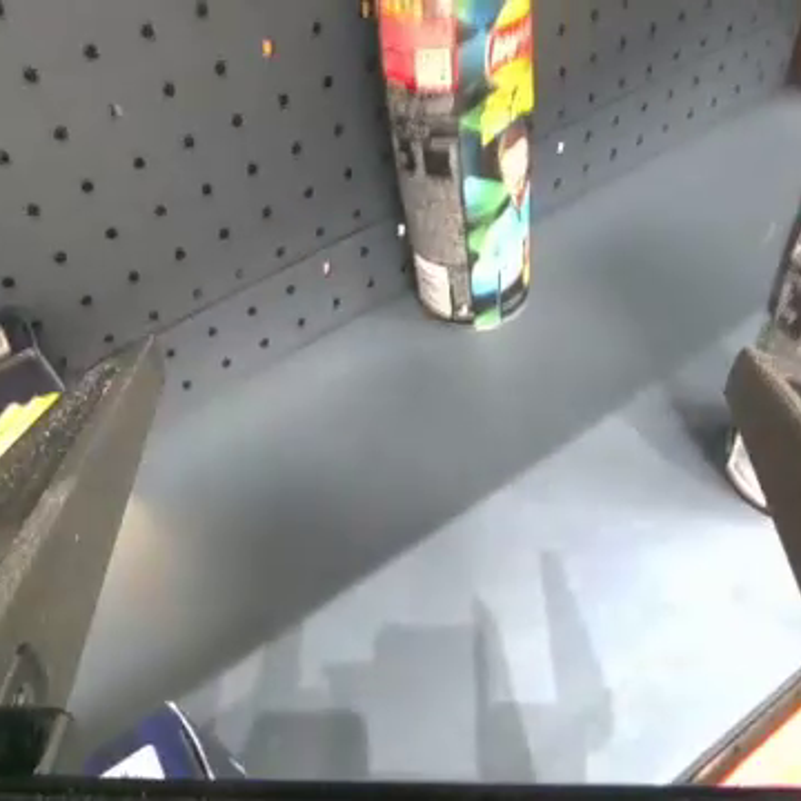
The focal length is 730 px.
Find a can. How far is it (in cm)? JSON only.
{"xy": [459, 43], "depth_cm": 29.8}
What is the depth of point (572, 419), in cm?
37.1
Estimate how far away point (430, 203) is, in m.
0.36
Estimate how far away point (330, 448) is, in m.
0.38
